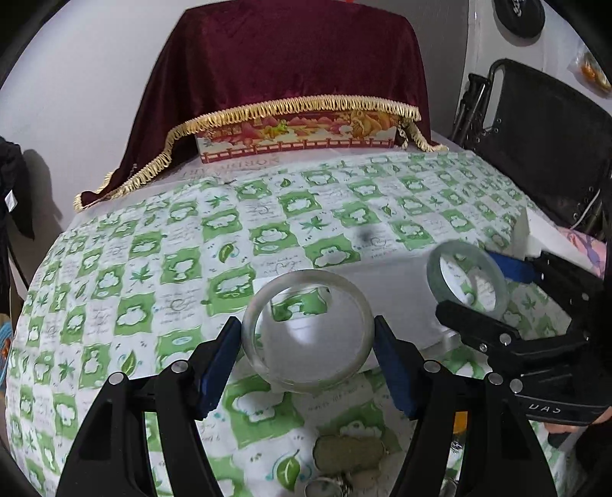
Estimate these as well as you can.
| spatial distance the desk at column 115, row 268 to the point at column 209, row 350 | 205mm |
| camera-nearest of the desk at column 115, row 268 and the point at column 430, row 192 | The desk at column 115, row 268 |
| deeper object, the point at column 322, row 441 vs the point at column 403, row 374 | The point at column 322, row 441 |
| the point at column 346, row 258 depth | 208mm |
| the point at column 292, row 90 z-depth | 320mm |
| the point at column 257, row 403 depth value | 126mm |
| Euclidean the point at column 430, row 192–the point at column 346, row 258 | 204mm |
